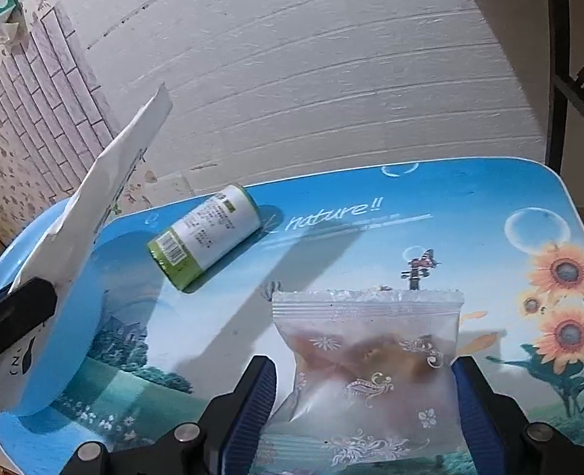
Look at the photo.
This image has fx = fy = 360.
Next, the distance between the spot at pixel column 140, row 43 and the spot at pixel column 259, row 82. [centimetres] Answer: Around 34.0 centimetres
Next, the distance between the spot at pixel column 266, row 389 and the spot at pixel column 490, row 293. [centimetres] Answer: Around 15.2 centimetres
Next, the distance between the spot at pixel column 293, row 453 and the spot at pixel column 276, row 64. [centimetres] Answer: Around 76.8 centimetres
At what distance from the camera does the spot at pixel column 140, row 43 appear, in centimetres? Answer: Around 74.4 centimetres
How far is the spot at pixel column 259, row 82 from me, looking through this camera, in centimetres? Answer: Around 76.4 centimetres
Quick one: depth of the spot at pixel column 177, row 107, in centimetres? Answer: Around 86.2 centimetres
